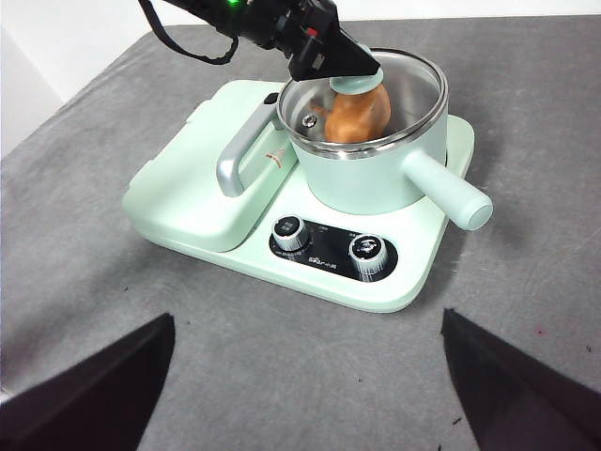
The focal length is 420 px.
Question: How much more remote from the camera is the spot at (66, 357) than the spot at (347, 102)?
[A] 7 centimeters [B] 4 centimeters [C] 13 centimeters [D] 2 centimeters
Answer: [A]

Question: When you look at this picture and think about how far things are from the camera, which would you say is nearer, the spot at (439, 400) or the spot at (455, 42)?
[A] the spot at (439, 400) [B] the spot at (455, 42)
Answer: [A]

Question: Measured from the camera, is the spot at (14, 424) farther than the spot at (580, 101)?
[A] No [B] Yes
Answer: [A]

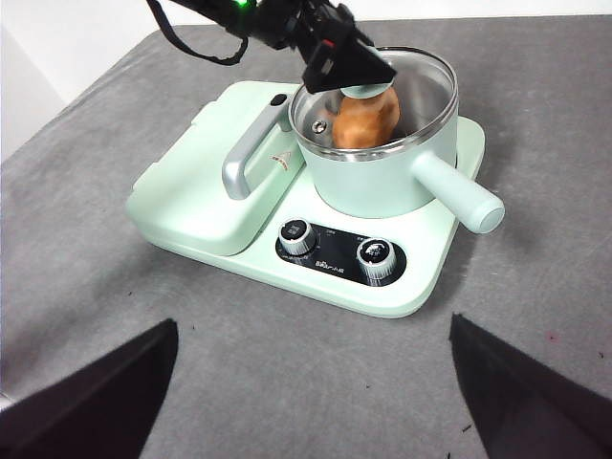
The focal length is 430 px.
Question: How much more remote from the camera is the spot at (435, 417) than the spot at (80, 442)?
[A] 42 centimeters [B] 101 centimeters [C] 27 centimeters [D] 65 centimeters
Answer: [C]

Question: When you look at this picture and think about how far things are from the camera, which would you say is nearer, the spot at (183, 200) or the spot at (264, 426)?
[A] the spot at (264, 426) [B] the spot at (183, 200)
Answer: [A]

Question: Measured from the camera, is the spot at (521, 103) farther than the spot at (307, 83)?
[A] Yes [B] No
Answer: [A]

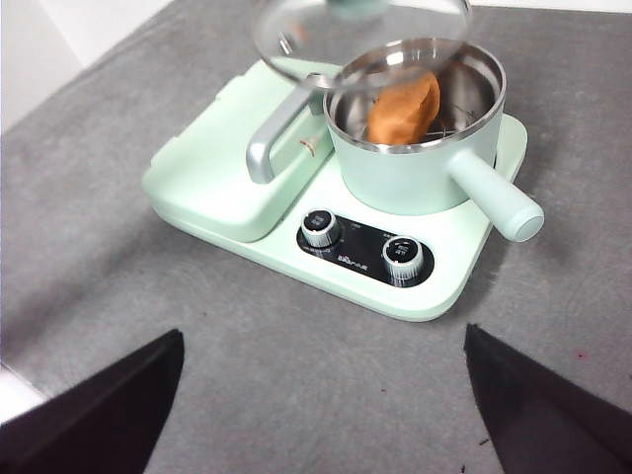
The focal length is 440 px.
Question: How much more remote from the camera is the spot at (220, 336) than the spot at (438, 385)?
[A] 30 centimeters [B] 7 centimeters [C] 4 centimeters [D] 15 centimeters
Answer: [B]

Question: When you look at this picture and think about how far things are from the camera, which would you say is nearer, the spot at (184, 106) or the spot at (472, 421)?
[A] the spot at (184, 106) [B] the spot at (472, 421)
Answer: [B]

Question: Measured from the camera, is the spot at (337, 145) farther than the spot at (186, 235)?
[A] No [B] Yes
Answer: [A]

